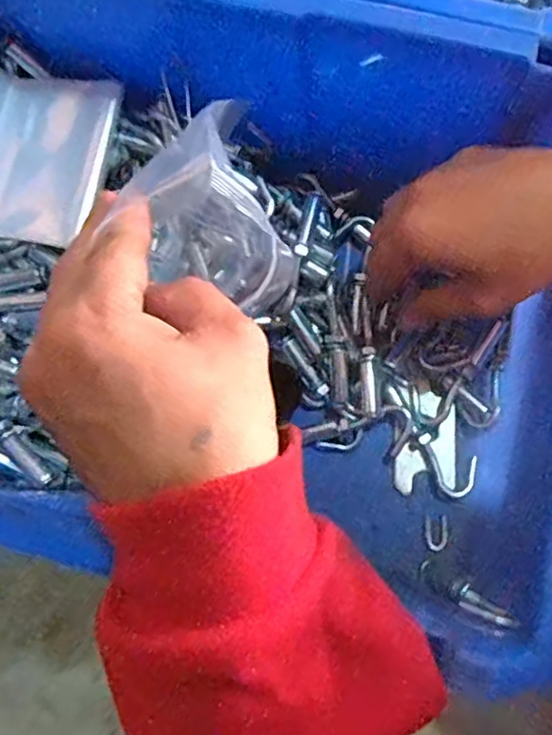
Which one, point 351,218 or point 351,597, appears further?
point 351,218

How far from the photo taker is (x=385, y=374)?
0.414 metres

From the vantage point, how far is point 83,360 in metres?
0.206

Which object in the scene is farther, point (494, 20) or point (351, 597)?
point (494, 20)

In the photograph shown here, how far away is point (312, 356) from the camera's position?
42.0 centimetres

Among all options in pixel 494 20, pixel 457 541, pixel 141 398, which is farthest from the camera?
pixel 457 541

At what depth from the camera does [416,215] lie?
0.314m

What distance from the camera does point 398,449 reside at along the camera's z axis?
0.404m

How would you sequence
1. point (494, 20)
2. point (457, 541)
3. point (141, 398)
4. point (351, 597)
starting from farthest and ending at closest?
1. point (457, 541)
2. point (494, 20)
3. point (351, 597)
4. point (141, 398)

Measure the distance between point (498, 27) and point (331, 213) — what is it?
16.5cm

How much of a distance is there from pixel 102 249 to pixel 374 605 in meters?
0.168

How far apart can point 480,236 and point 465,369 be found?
0.121 m

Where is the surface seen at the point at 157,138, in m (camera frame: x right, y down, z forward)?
(-0.075, -0.148, 0.408)

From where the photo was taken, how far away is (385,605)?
0.251m

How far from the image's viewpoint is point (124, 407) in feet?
0.681

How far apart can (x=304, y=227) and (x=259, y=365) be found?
0.693 ft

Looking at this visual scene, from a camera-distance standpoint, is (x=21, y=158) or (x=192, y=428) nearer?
(x=192, y=428)

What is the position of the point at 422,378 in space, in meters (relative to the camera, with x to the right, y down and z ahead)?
(0.100, 0.007, 0.425)

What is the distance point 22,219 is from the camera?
0.401m

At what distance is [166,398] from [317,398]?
226 millimetres

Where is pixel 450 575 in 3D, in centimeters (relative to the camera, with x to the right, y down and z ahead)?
(10.5, 12.4, 38.1)

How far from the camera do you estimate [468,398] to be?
16.16 inches

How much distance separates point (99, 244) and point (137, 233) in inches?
0.59
